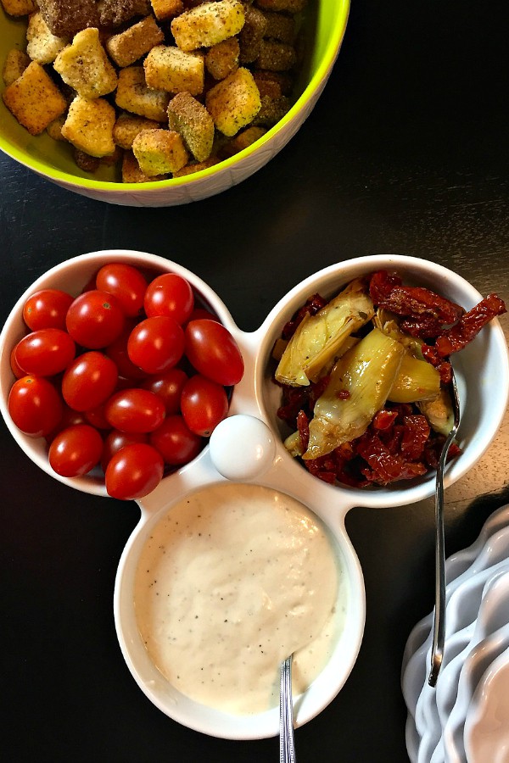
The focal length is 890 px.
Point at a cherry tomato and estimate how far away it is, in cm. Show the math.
Position in the image: (214, 352)
Edge pixels: (191, 321), (237, 383)
Span in the image = √((237 - 191)² + (383 - 321)²) = 77 px
Physical span ≈ 3.1 cm
Depth = focal length × physical span / span in the image = 890 × 3.1 / 77 = 35.8 cm
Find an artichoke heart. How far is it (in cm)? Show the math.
Position in the image: (354, 392)
Edge pixels: (308, 459), (389, 336)
Span in the image = √((389 - 308)² + (459 - 336)²) = 147 px
Physical span ≈ 5.9 cm
Depth = focal length × physical span / span in the image = 890 × 5.9 / 147 = 35.7 cm
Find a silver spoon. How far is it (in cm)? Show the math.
Position in the image: (440, 544)
Edge pixels: (433, 684), (450, 369)
Span in the image = √((450 - 433)² + (684 - 369)²) = 315 px
Physical span ≈ 12.6 cm
Depth = focal length × physical span / span in the image = 890 × 12.6 / 315 = 35.6 cm
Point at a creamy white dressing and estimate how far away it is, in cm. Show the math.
Position in the image: (239, 595)
Edge pixels: (231, 710), (246, 485)
Span in the image = √((246 - 231)² + (710 - 485)²) = 225 px
Physical span ≈ 9.7 cm
Depth = focal length × physical span / span in the image = 890 × 9.7 / 225 = 38.4 cm
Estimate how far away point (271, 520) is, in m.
0.381
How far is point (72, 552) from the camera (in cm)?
41.9
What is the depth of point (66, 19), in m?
0.367
